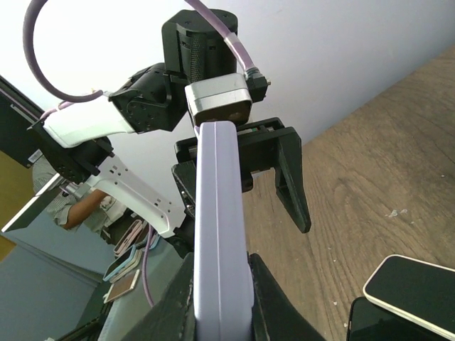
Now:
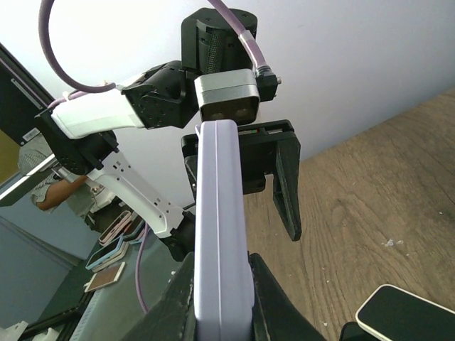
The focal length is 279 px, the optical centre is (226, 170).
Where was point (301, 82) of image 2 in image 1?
[289, 67]
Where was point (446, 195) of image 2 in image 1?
[446, 157]
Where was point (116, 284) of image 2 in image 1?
[133, 292]
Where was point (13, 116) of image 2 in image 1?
[16, 140]
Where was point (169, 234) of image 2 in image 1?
[173, 234]
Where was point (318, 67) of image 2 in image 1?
[304, 50]
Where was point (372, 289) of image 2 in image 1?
[379, 261]
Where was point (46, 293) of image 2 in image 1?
[75, 312]
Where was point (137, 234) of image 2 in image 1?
[148, 240]
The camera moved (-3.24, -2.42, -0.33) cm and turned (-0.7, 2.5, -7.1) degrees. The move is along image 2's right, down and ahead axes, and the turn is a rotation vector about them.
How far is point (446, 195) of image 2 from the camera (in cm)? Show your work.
In image 1: (446, 157)
Lens distortion: small
With the camera's turn undone = (446, 157) rotated by (0.7, -2.5, 7.1) degrees = (427, 180)
Shift in x = 427 − 446 = -19 px
Pixels from centre = 427 − 226 = 201 px
Depth = (focal length × move right − pixels from centre × move ahead) ÷ shift = (279 × (-3.24) − 201 × (-0.33)) ÷ (-19) = (-903.96 − (-66.33)) ÷ (-19) = -837.63 ÷ (-19) = 44.1 cm
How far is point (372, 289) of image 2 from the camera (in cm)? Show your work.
In image 1: (379, 261)
Lens distortion: small
With the camera's turn undone = (379, 261) rotated by (0.7, -2.5, 7.1) degrees = (351, 272)
Shift in x = 351 − 372 = -21 px
Pixels from centre = 351 − 226 = 125 px
Depth = (focal length × move right − pixels from centre × move ahead) ÷ shift = (279 × (-3.24) − 125 × (-0.33)) ÷ (-21) = (-903.96 − (-41.25)) ÷ (-21) = -862.71 ÷ (-21) = 41.1 cm
